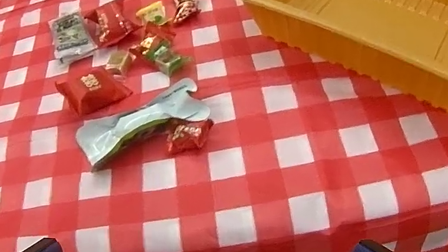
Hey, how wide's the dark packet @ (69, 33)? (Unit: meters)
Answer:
About 0.043 meters
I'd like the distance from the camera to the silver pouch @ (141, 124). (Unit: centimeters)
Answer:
About 36.8 centimeters
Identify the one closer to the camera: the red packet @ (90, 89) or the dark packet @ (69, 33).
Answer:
The red packet
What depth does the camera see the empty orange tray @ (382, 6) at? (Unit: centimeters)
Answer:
About 46.0 centimeters
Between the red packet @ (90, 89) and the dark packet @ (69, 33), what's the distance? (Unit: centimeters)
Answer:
About 11.5 centimeters
